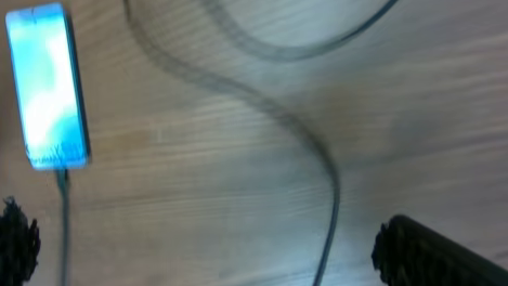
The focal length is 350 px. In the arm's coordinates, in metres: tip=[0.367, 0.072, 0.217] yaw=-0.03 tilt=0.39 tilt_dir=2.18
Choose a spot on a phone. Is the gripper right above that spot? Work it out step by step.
Phone: pixel (39, 27)
Where the gripper would land: (278, 114)
Offset right in the picture: about -0.242 m
Offset up in the picture: about 0.079 m
Picture right, in the arm's axes = (cos(yaw), sin(yaw)) = (cos(-0.03), sin(-0.03)) = (1.000, -0.030)
Picture up, in the arm's axes = (-sin(yaw), cos(yaw)) = (0.030, 1.000)
Move = offset right * picture right + offset up * picture up = -0.242 * (1.000, -0.030) + 0.079 * (0.030, 1.000) = (-0.240, 0.086) m
Target = tip + move = (0.367, 0.072) + (-0.240, 0.086) = (0.127, 0.158) m
Length of the move = sqrt((-0.240)^2 + 0.086^2) = 0.255 m
Lined up (within 0.02 m)? 0.255 >= 0.02, so no
